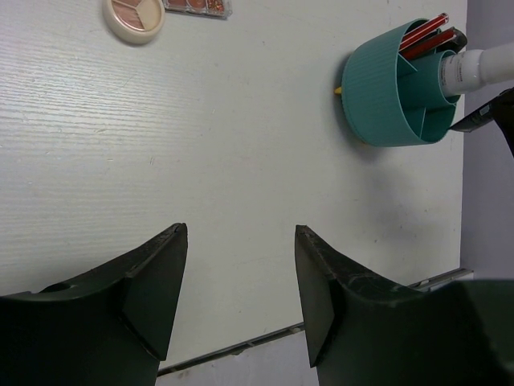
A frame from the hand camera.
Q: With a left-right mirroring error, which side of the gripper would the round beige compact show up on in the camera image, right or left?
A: Right
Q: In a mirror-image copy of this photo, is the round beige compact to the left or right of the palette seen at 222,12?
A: Right
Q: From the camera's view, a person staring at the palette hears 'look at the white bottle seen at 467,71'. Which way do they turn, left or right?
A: Right
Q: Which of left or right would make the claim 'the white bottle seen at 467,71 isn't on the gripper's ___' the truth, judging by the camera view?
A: Left
